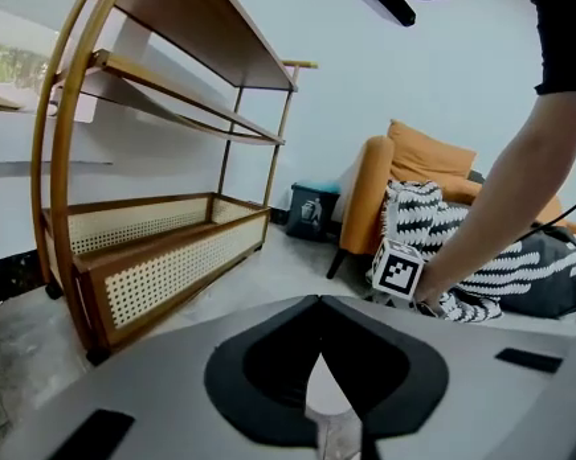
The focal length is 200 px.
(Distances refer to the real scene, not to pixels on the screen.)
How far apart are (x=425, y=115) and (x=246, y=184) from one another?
1258 millimetres

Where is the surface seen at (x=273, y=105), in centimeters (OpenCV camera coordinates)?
(-11.3, -77.3, 110.4)

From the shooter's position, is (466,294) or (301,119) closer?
(466,294)

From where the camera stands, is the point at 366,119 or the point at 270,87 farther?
the point at 366,119

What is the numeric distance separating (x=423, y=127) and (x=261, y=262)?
48.96 inches

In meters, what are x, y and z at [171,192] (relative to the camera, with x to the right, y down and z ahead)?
(-0.457, -0.134, 0.736)

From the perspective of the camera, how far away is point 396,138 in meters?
0.855

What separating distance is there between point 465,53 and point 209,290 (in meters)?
2.033

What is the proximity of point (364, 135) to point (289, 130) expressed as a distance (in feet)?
1.612

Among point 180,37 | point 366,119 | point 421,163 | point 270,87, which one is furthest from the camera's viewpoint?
point 366,119

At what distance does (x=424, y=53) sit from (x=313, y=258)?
5.033 feet

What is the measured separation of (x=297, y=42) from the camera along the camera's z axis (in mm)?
1015

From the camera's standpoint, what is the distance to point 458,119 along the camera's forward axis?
2.944 feet

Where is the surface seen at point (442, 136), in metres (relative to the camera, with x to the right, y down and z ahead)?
(0.995, -0.585, 0.961)

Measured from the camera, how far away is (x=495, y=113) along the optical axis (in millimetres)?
791

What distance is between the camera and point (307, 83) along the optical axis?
108.9 centimetres

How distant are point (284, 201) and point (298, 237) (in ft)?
0.939

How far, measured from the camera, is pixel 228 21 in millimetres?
292

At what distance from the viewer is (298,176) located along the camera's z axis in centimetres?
125.3

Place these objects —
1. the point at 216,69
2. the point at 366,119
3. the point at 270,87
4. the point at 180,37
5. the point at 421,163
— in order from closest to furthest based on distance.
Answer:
the point at 180,37 < the point at 216,69 < the point at 270,87 < the point at 421,163 < the point at 366,119

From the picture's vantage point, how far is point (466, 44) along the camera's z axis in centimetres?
69.7

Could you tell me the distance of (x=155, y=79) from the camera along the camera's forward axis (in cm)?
21.0

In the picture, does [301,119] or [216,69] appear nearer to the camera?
[216,69]
